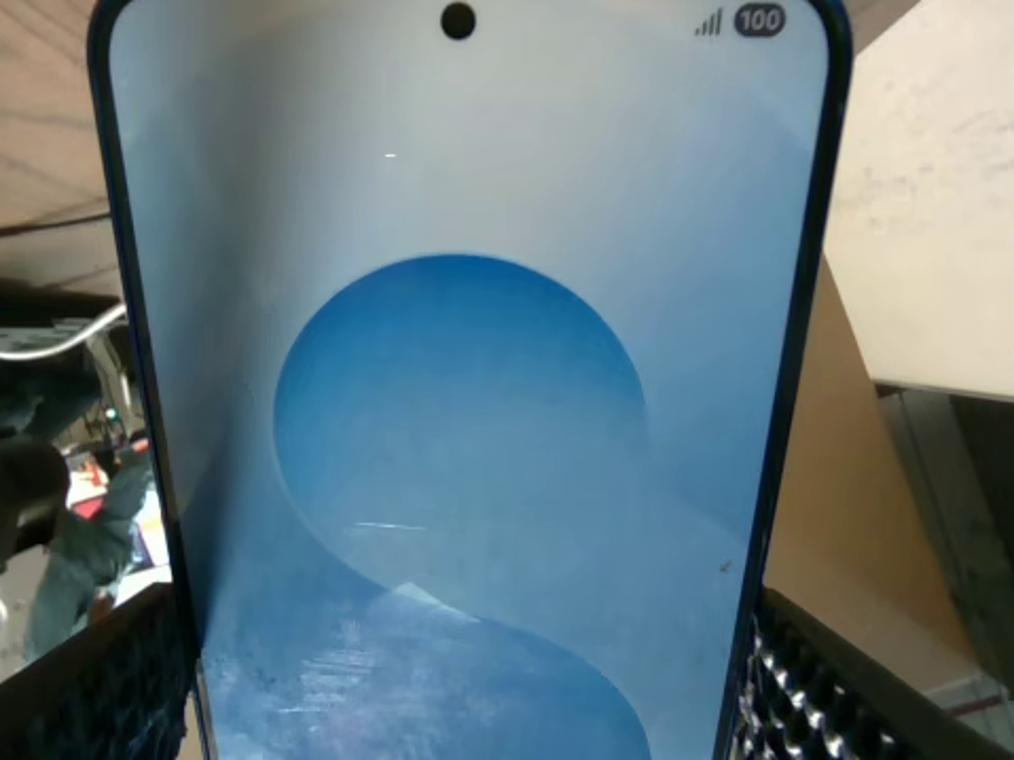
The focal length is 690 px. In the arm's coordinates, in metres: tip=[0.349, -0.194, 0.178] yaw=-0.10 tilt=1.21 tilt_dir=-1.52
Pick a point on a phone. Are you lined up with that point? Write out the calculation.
Phone: pixel (466, 358)
Where the gripper would land if it went straight down: (464, 623)
Offset right in the image ≈ 0.015 m
Offset up in the image ≈ 0.016 m
Image right, in the arm's axes = (cos(yaw), sin(yaw)) = (cos(-0.10), sin(-0.10)) = (0.995, -0.100)
Image up, in the arm's axes = (-sin(yaw), cos(yaw)) = (0.100, 0.995)
Move = offset right × image right + offset up × image up = 0.015 × (0.995, -0.100) + 0.016 × (0.100, 0.995) = (0.017, 0.014) m
Target = tip + move = (0.349, -0.194) + (0.017, 0.014) = (0.366, -0.180) m
Length of the move = √(0.017² + 0.014²) = 0.022 m
Lined up (within 0.02 m)? 0.022 ≥ 0.02, so no
